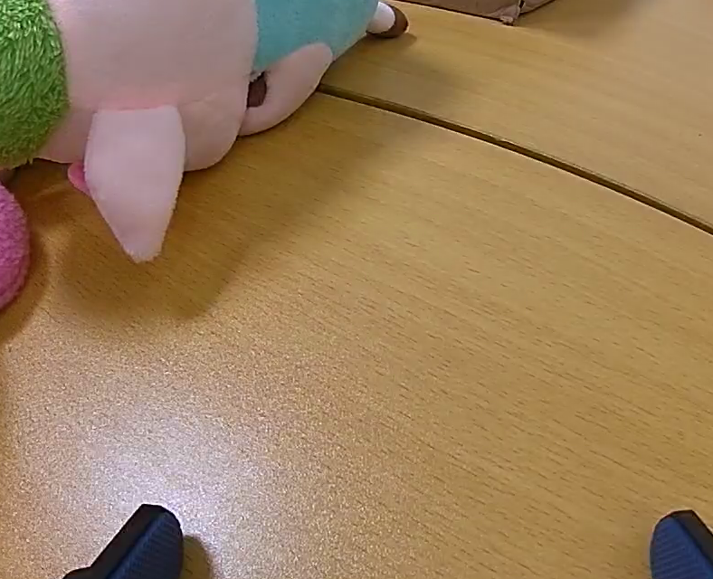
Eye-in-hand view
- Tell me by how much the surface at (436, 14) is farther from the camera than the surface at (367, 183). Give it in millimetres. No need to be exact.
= 110
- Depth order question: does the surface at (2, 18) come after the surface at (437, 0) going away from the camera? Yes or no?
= no
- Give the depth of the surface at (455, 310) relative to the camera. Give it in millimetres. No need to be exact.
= 148
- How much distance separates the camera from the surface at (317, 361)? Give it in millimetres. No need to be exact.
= 141
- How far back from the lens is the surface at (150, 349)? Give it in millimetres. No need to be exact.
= 149
